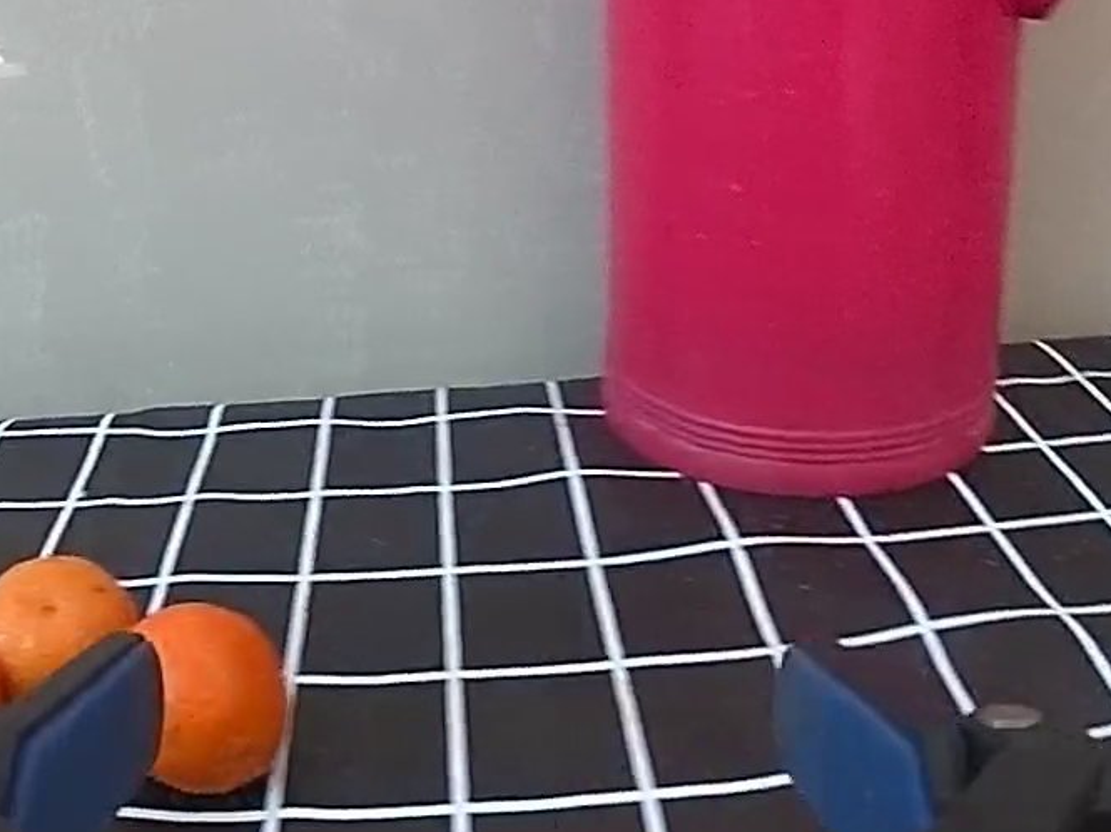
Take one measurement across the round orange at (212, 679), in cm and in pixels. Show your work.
Real size ≈ 3.8 cm
Endpoints: (204, 604), (226, 790)
Size in pixels = √((226 − 204)² + (790 − 604)²) = 187 px
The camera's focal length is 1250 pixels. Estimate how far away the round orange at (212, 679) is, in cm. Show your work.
Depth = focal length × real size ÷ size in pixels = 1250 × 3.8 ÷ 187 = 25.4 cm
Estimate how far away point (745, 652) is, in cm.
28.7
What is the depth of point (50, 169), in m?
0.434
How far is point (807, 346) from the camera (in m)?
0.345
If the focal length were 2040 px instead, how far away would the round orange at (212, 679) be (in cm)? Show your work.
Depth = focal length × real size ÷ size in pixels = 2040 × 3.8 ÷ 187 = 41.5 cm
